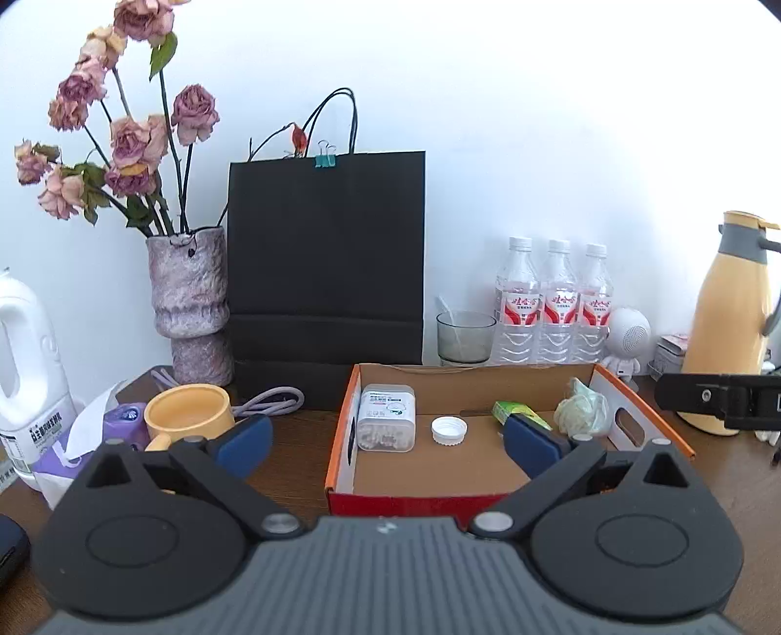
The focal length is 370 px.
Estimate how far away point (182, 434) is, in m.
0.288
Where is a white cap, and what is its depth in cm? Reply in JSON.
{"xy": [554, 245], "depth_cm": 48.3}
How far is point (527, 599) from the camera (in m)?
0.039
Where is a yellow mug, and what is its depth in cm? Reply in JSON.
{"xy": [191, 409], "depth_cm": 36.0}
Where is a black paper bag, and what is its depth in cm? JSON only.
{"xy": [326, 245], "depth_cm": 42.7}
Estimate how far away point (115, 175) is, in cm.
30.8
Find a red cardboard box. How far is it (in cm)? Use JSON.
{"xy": [432, 479], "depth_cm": 34.7}
